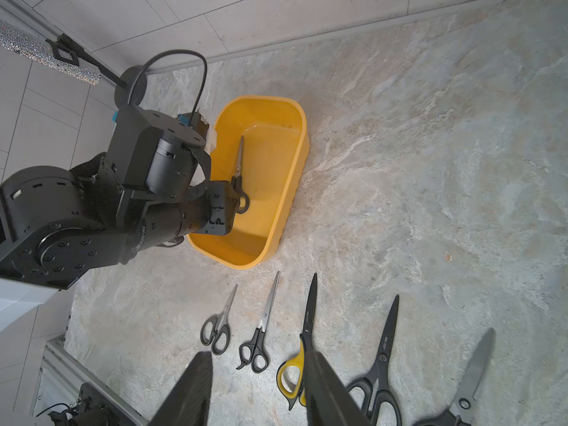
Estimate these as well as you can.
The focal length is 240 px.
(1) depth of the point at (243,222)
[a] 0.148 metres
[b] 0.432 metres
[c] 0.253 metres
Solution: [b]
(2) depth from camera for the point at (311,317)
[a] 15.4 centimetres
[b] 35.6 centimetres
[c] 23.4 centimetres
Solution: [b]
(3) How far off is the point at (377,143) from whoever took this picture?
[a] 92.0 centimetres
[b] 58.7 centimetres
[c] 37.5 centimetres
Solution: [c]
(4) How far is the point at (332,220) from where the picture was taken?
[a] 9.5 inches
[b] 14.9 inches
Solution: [b]
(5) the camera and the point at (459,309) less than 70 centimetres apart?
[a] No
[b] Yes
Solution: [b]
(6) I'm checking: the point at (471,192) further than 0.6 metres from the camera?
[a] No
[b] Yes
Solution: [a]
